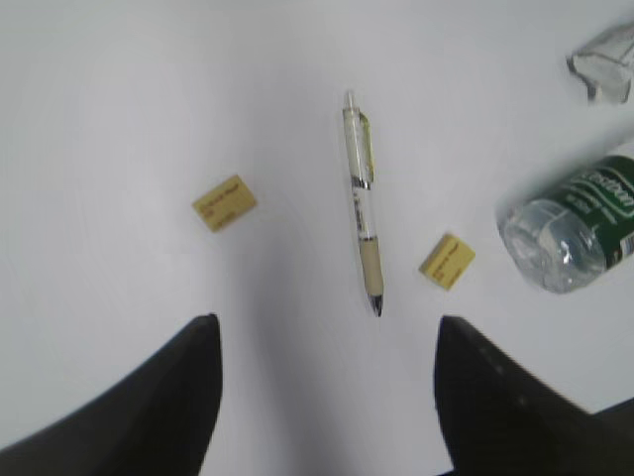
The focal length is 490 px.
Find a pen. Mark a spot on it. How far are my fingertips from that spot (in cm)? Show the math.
Where the fingertips would meet: pixel (326, 348), depth ~ 12.0 cm
Pen: pixel (355, 123), depth ~ 29.2 cm
Forward = object depth - fingertip depth = 29.2 - 12.0 = 17.2 cm
Right of the fingertips ~ 2.1 cm
Down from the fingertips ~ -8.9 cm
Total distance = sqrt(forward**2 + right**2 + down**2) = sqrt(17.2**2 + 2.1**2 + (-8.9)**2) = 19.5 cm
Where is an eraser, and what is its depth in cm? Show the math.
Position in the image: (450, 258)
Edge pixels: (433, 281), (462, 242)
Size in the image = sqrt((462 - 433)**2 + (281 - 242)**2) = 49 px
Physical size ~ 3.1 cm
Distance = focal length * physical size / size in the image = 490 * 3.1 / 49 = 31.0 cm
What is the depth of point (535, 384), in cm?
8.7
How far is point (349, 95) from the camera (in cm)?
29.4
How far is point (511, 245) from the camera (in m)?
0.322
